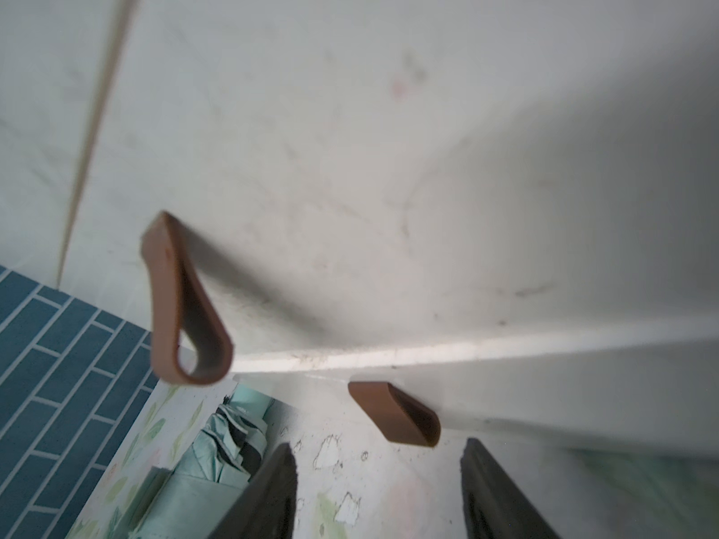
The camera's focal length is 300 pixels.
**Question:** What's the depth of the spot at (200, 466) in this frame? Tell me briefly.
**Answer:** From the lens, the spot at (200, 466) is about 190 mm away.

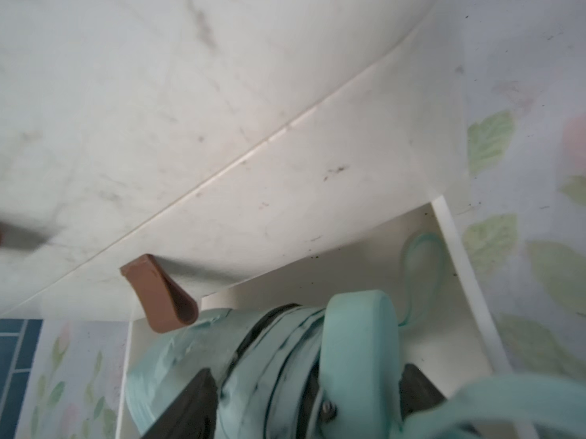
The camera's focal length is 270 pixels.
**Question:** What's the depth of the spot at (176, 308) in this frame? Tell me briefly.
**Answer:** From the lens, the spot at (176, 308) is about 114 mm away.

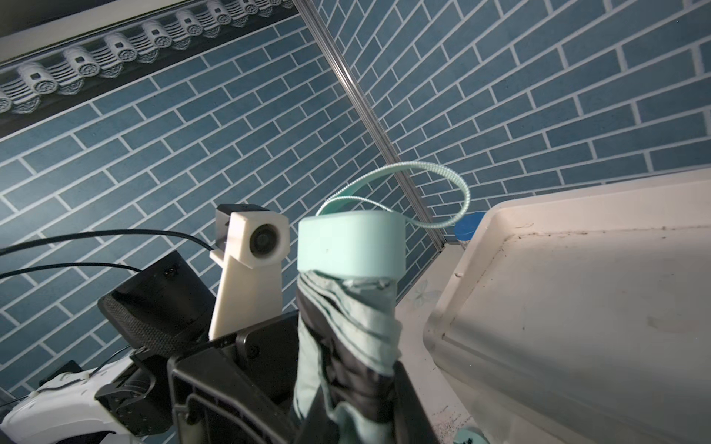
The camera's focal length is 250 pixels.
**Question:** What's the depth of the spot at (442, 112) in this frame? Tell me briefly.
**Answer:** From the lens, the spot at (442, 112) is about 643 mm away.

